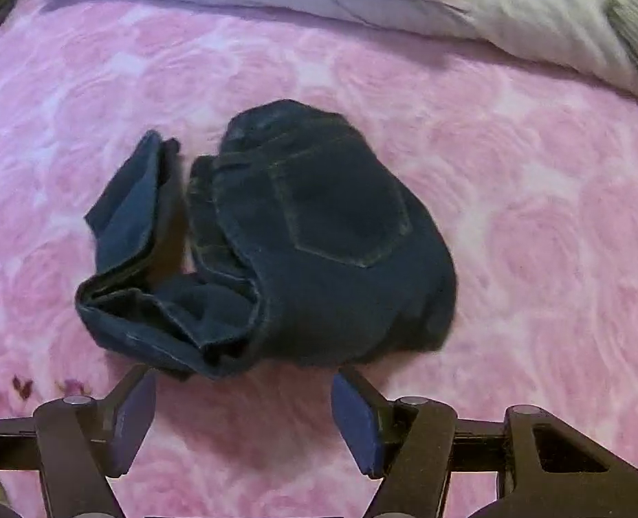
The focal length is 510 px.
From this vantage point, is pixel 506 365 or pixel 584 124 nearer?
pixel 506 365

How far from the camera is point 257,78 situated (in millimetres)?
676

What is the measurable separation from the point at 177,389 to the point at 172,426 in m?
0.036

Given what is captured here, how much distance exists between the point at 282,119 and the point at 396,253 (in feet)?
0.661

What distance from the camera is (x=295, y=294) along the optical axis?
0.368 metres

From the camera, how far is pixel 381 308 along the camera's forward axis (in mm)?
448

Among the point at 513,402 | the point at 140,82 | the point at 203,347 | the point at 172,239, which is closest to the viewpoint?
the point at 203,347

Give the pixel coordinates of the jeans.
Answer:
(287, 247)

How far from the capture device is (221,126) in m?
0.636

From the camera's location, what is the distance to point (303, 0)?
693 millimetres

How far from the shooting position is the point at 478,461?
0.088m

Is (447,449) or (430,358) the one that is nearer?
(447,449)

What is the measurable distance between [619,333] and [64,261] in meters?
0.622

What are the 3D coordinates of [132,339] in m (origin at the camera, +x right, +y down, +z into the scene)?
(-0.136, 0.060, 0.354)

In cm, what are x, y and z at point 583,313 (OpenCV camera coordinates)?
(28.2, 5.7, 48.9)

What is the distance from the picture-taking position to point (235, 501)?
405 millimetres

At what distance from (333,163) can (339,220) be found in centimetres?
6.0

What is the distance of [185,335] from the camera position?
35.1 cm
